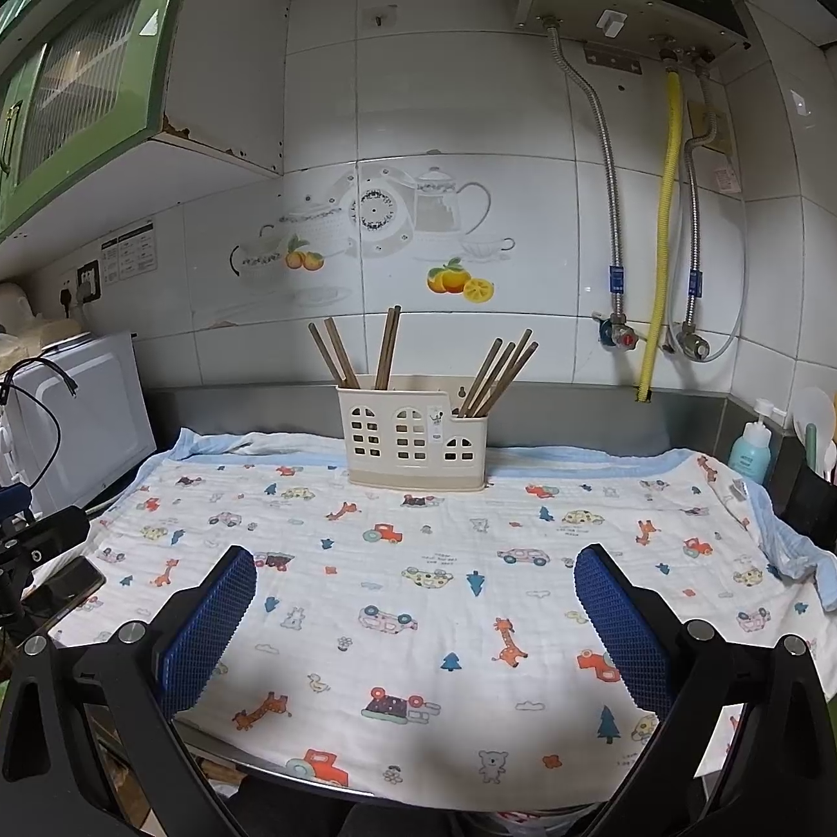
(1) Drag the soap bottle at (751, 451) horizontally toward the nearest side edge of the frame. Which of its sides is at the back, left or right?
1. right
2. left
Solution: 2.
(2) With x growing to the right, is centre_x minus the soap bottle at (751, 451)'s x less than zero?
1. no
2. yes
Solution: 2.
